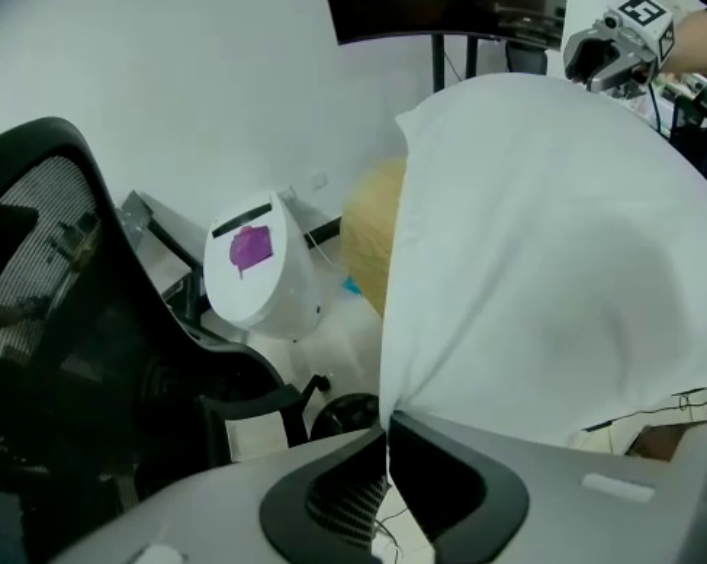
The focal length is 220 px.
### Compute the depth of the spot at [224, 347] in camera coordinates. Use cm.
about 43.6cm

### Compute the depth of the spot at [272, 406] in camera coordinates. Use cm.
about 37.9cm

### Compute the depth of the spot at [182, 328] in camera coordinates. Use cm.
about 31.9cm

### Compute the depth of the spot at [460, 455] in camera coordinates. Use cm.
about 5.5cm

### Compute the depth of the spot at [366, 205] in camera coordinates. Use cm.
about 40.1cm

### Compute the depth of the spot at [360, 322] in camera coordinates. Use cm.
about 105.5cm

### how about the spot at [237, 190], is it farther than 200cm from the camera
no

